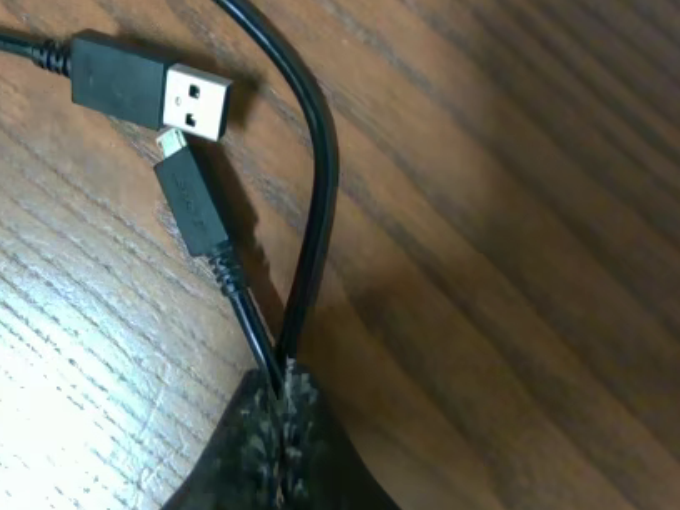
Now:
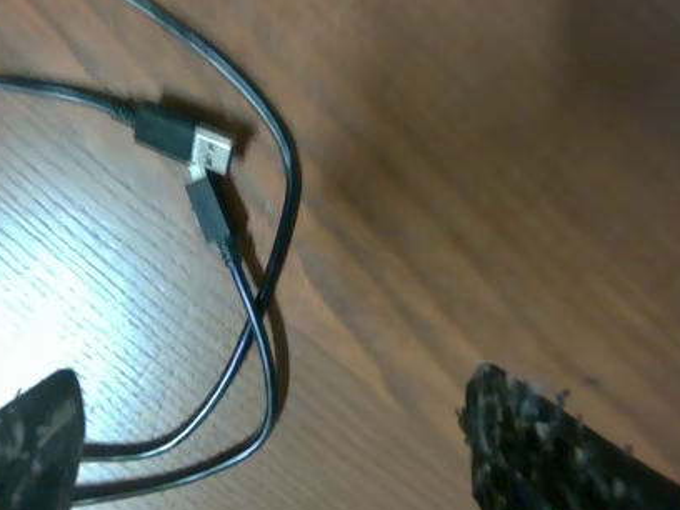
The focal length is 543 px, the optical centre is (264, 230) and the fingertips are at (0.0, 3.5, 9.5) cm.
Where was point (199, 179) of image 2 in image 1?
[175, 152]
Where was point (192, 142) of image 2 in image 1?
[163, 91]
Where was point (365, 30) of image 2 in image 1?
out of view
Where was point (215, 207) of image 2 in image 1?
[203, 196]
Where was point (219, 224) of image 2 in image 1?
[209, 223]
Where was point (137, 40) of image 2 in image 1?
out of view
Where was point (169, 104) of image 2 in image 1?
[126, 40]
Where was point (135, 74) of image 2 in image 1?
[77, 3]
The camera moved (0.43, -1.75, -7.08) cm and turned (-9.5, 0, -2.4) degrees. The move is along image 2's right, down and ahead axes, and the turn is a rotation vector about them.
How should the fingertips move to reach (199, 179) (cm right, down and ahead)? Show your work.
In image 1: (175, 152)
Lens distortion: small
Without the rotation = (175, 152) rotated by (9.5, 0, 2.4) degrees = (177, 53)
Parallax in y = 53 - 179 = -126 px
Pixels from centre = 53 - 230 = -177 px
Depth = (focal length · move down - pixels from centre · move ahead) / parallax = (543 · (-1.75) - (-177) · (-7.08)) / (-126) = (-950.25 - 1253.16) / (-126) = -2203.41 / (-126) = 17.5 cm
Right of the camera = (x - centre x) · depth / focal length = (199 - 264) · 17.5 / 543 = -2.1 cm
Down from the camera = (y - centre y) · depth / focal length = (179 - 230) · 17.5 / 543 = -1.6 cm
Offset = (right, down, depth) - fingertips = (-2.1, -1.6, 17.5) - (0.0, 3.5, 9.5) = (-2.1, -5.1, 8.0) cm
Would the fingertips close on that exact spot? no
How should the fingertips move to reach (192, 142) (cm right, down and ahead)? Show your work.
In image 1: (163, 91)
Lens distortion: small
Without the rotation = (163, 91) rotated by (9.5, 0, 2.4) degrees = (165, -15)
Parallax in y = -15 - 142 = -157 px
Pixels from centre = -15 - 230 = -245 px
Depth = (focal length · move down - pixels from centre · move ahead) / parallax = (543 · (-1.75) - (-245) · (-7.08)) / (-157) = (-950.25 - 1734.6) / (-157) = -2684.85 / (-157) = 17.1 cm
Right of the camera = (x - centre x) · depth / focal length = (192 - 264) · 17.1 / 543 = -2.3 cm
Down from the camera = (y - centre y) · depth / focal length = (142 - 230) · 17.1 / 543 = -2.8 cm
Offset = (right, down, depth) - fingertips = (-2.3, -2.8, 17.1) - (0.0, 3.5, 9.5) = (-2.3, -6.3, 7.6) cm
Would the fingertips close on that exact spot? no
